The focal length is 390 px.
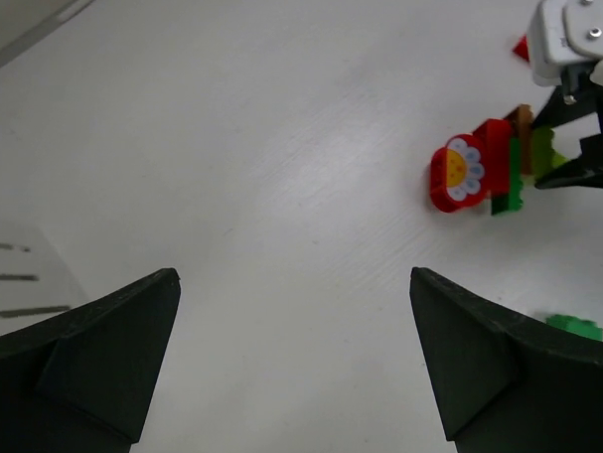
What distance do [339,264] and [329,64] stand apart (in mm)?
199

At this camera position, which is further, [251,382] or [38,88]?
[38,88]

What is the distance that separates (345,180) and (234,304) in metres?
0.15

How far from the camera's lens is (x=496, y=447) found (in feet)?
0.27

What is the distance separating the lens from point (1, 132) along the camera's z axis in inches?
15.17

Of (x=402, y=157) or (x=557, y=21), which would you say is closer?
(x=557, y=21)

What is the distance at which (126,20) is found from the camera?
0.40 meters

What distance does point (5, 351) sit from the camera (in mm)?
74

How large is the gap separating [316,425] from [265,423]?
45 mm

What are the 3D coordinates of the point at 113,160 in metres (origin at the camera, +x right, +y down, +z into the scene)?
(-0.182, -0.064, 0.379)

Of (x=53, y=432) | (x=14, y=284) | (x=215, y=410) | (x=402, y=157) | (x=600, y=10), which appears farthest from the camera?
(x=402, y=157)

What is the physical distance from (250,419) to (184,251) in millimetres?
164

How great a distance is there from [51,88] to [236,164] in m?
0.20

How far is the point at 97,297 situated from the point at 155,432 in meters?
0.13

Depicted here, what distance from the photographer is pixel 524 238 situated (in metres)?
0.36

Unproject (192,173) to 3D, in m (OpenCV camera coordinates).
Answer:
(-0.105, -0.051, 0.375)

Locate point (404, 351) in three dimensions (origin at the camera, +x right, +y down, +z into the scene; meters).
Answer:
(0.094, 0.113, 0.348)

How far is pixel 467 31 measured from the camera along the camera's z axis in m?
0.39

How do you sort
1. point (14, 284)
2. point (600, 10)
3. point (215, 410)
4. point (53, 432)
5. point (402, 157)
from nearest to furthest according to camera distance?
point (53, 432)
point (600, 10)
point (14, 284)
point (215, 410)
point (402, 157)

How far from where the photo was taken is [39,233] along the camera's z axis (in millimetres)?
357

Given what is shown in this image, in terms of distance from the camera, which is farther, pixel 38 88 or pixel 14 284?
pixel 38 88

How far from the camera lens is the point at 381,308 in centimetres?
35.4

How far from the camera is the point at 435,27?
392mm
